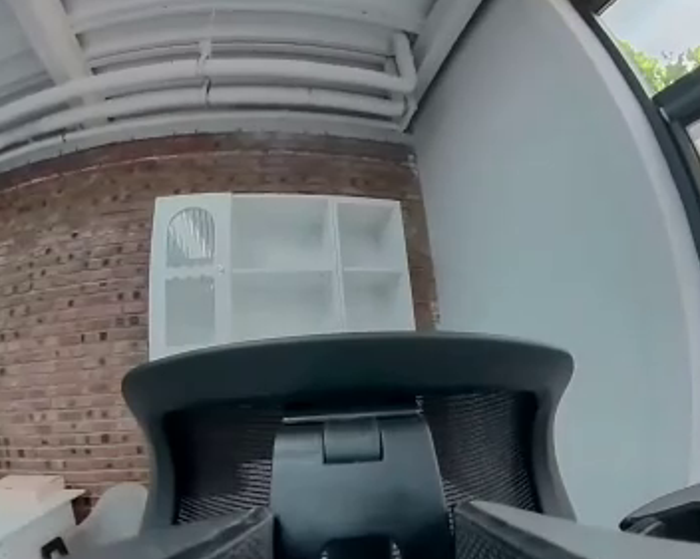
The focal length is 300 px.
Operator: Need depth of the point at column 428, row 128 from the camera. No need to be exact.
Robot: 174 cm
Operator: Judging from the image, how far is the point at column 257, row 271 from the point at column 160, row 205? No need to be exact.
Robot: 48 cm
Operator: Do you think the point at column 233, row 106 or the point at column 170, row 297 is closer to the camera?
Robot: the point at column 170, row 297
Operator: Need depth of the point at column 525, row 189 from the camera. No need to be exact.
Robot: 104 cm
